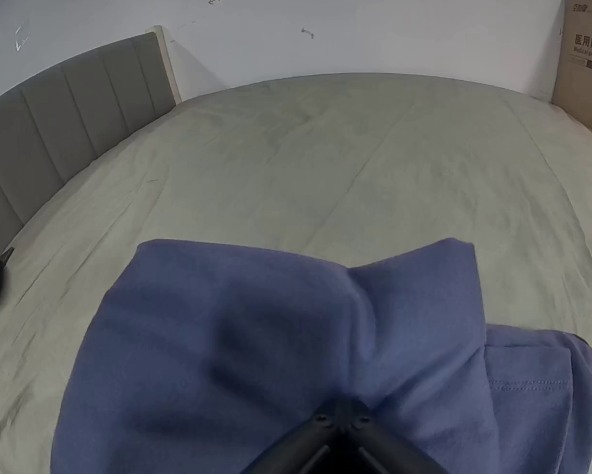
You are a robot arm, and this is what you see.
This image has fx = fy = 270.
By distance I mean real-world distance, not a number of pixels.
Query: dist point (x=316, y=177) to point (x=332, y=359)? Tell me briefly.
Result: From point (x=316, y=177) to point (x=332, y=359) it is 0.194m.
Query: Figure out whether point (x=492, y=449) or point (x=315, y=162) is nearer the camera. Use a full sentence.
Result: Weighing point (x=315, y=162) against point (x=492, y=449) for camera distance, the nearer is point (x=492, y=449).
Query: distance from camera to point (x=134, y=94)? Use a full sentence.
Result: Relative to the camera, point (x=134, y=94) sits at a depth of 0.828m.
